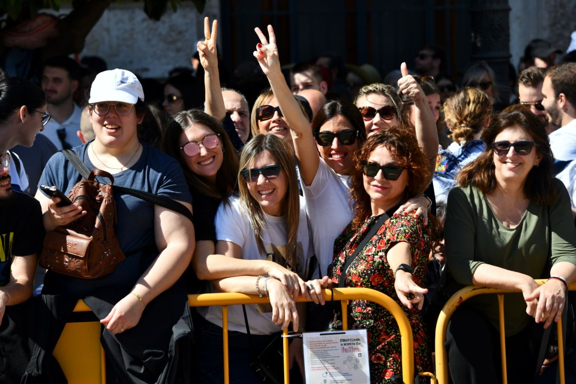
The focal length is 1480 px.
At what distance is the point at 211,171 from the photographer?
7.78 metres

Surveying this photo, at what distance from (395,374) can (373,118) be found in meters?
2.40

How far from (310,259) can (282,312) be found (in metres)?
1.07

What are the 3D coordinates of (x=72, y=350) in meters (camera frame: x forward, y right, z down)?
(7.05, -1.03, 0.75)

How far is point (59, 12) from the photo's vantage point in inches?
778

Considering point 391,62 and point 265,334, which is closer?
point 265,334

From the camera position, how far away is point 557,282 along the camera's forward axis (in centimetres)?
687

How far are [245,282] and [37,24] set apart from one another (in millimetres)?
7223

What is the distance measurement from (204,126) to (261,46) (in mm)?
555

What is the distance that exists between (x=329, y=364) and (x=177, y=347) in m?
0.72

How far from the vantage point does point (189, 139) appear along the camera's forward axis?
7.79 m

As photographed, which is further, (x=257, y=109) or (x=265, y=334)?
(x=257, y=109)

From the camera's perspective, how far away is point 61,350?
704 cm

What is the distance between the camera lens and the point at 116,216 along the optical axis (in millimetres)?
6941

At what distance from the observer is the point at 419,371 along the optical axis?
6.95 m

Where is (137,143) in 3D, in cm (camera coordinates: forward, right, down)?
(743, -76, -25)

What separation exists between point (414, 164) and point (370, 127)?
1.68 m

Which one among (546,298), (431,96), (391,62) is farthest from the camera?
(391,62)

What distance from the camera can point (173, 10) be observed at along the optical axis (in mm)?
14898

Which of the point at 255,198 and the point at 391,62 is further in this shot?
the point at 391,62

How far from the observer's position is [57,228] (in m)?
6.83

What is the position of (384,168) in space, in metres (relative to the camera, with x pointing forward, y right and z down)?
(7.20, 0.47, -0.11)

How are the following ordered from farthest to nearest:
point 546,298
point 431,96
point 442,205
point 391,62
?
point 391,62 > point 431,96 > point 442,205 > point 546,298
